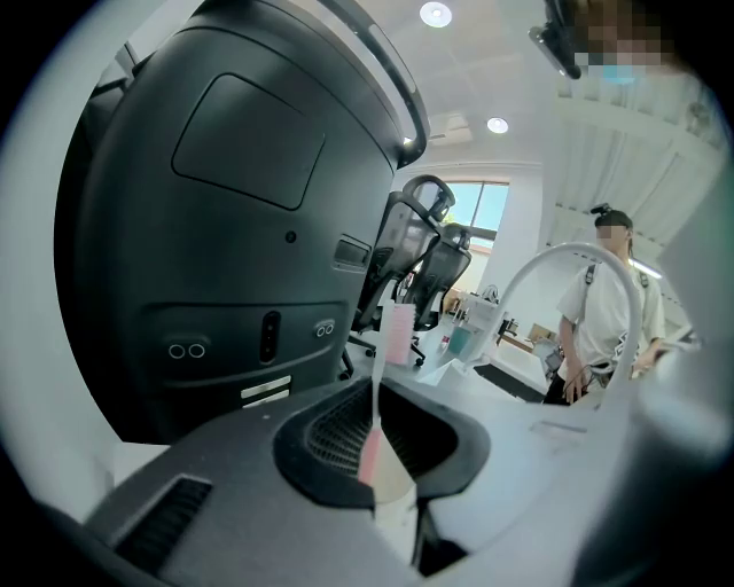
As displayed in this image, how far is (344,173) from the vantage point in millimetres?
237

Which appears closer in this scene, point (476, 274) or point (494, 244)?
point (494, 244)

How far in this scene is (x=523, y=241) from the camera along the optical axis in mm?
3329

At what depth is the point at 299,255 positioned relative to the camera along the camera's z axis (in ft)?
0.77

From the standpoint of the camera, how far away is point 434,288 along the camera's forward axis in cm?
125.1

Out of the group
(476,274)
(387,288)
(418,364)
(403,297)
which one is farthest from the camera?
(476,274)

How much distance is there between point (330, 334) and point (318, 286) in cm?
13.0

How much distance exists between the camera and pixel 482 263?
4.28 meters

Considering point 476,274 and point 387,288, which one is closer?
point 387,288

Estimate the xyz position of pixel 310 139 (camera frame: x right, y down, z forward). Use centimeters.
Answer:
(-7.6, -19.3, 17.2)

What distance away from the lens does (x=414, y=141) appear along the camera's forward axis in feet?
0.99

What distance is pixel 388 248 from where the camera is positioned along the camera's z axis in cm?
80.3

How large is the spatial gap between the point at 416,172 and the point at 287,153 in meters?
6.96

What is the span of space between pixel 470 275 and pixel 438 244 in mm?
4238

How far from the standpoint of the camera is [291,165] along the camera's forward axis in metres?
0.17

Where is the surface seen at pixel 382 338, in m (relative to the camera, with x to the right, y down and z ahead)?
(0.007, 0.028, 0.099)

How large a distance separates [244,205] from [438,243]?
40.52 inches

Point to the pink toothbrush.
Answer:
(395,331)
